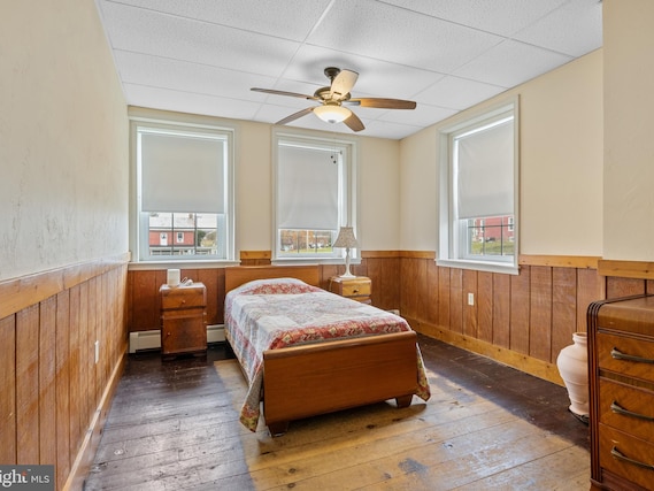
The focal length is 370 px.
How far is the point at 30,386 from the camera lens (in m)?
1.23

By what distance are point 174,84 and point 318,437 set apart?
313 cm

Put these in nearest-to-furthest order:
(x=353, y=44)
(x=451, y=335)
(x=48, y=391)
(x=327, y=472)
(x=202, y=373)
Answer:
(x=48, y=391) → (x=327, y=472) → (x=353, y=44) → (x=202, y=373) → (x=451, y=335)

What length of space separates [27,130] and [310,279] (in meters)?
3.46

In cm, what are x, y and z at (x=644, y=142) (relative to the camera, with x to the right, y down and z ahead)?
(171, -56, 190)

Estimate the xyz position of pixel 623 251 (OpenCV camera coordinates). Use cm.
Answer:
(168, 3, 200)

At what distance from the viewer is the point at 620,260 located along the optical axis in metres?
2.00

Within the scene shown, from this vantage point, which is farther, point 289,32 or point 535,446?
point 289,32

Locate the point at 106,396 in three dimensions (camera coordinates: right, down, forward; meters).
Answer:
(-1.46, 1.00, 2.49)

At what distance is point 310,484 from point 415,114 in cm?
359

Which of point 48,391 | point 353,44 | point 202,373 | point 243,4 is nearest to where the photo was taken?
point 48,391

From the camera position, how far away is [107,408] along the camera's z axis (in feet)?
8.18

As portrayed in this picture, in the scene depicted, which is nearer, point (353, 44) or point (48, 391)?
point (48, 391)

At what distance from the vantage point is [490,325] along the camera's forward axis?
3.53 metres

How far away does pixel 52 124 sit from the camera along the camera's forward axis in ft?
4.76

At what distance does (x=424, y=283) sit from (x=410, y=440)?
2636 millimetres

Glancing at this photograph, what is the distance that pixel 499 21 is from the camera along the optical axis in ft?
7.54

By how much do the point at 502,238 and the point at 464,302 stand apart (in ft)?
2.59

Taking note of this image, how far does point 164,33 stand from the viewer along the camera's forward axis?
2535 mm

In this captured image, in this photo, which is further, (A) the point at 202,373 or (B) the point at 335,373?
(A) the point at 202,373

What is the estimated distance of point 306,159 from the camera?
15.4 feet

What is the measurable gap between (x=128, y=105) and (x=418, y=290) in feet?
12.8

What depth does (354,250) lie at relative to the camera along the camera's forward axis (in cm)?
490
